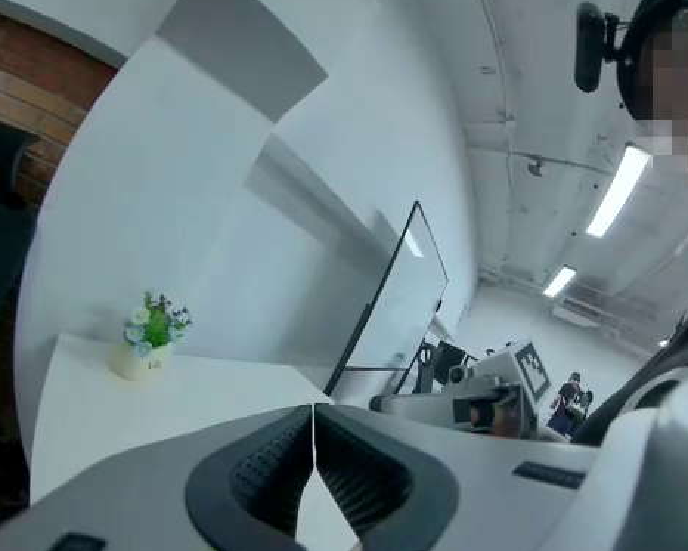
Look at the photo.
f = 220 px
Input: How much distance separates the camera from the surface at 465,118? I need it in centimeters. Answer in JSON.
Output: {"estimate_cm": 180.6}
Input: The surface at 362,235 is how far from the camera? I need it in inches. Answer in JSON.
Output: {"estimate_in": 49.0}
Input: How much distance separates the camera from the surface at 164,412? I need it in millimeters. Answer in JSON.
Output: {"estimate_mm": 285}
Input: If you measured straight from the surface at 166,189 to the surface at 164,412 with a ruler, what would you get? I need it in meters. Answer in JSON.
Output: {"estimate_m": 0.487}
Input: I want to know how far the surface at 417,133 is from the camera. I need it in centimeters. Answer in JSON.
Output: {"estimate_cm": 130.6}
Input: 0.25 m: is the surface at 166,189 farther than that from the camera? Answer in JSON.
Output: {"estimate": true}
